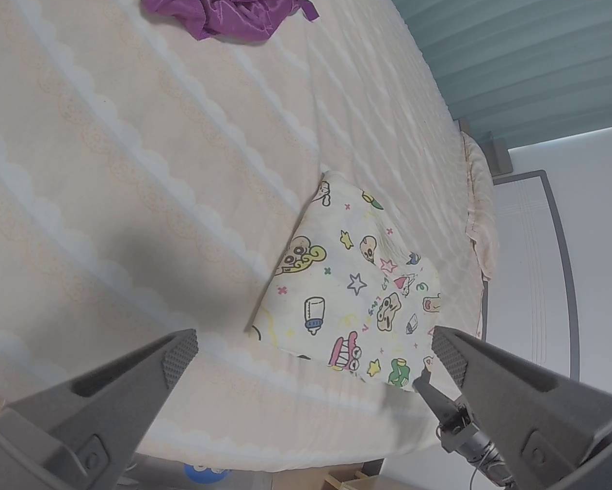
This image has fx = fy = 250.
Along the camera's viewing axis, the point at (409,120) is 0.555 metres out.
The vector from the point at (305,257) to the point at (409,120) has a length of 0.529 metres.
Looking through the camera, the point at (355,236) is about 0.279 metres away.
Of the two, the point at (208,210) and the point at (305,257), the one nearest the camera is the point at (208,210).
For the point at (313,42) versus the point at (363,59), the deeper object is the point at (363,59).
